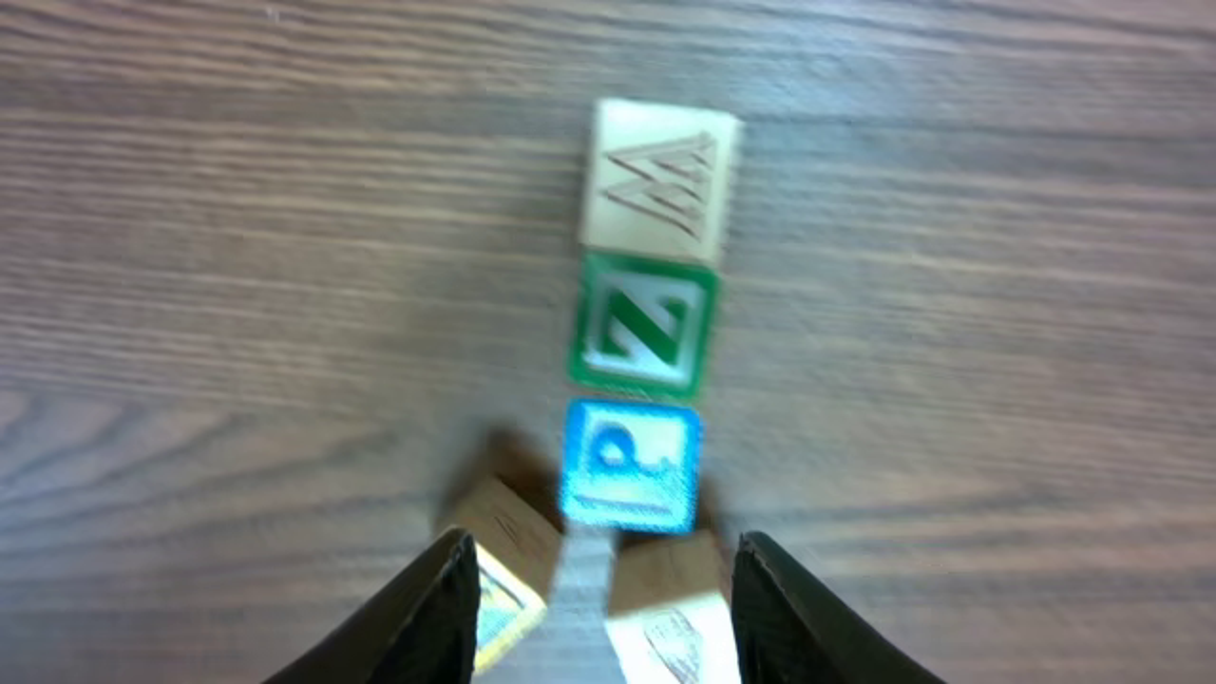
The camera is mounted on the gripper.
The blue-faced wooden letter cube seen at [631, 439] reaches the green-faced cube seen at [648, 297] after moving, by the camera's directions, 0.00m right, 0.03m up and 0.01m back.
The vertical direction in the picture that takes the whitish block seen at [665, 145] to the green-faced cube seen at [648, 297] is down.
